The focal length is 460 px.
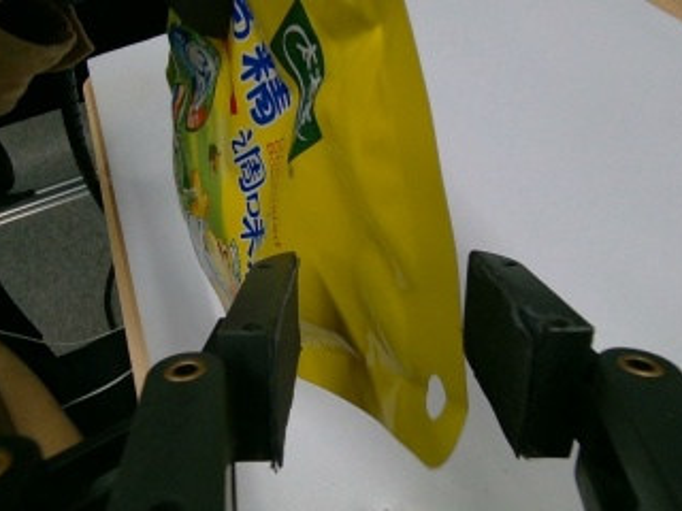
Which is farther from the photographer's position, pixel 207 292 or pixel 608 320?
pixel 207 292

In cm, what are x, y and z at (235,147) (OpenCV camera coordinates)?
(-3.3, -3.4, 14.5)

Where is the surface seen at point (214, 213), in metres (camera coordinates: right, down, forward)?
(-0.045, -0.015, 0.165)

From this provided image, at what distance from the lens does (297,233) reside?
0.13 m

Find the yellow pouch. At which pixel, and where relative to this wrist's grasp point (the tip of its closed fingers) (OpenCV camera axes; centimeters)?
(318, 201), offset (-1.5, -2.0, 0.3)

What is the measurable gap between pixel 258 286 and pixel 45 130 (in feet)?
5.64

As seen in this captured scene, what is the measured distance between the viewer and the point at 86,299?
3.644 feet

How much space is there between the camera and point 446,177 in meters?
0.33

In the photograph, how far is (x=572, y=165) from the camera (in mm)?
329

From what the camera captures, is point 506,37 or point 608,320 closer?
point 608,320

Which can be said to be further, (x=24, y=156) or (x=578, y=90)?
(x=24, y=156)

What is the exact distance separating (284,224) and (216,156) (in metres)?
0.05

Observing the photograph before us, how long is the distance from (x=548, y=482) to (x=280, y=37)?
0.741 ft

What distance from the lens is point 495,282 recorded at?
84mm

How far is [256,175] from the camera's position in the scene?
13.9 centimetres

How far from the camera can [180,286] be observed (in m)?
0.30

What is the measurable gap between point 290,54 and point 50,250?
1321 mm

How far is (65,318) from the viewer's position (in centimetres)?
109.2
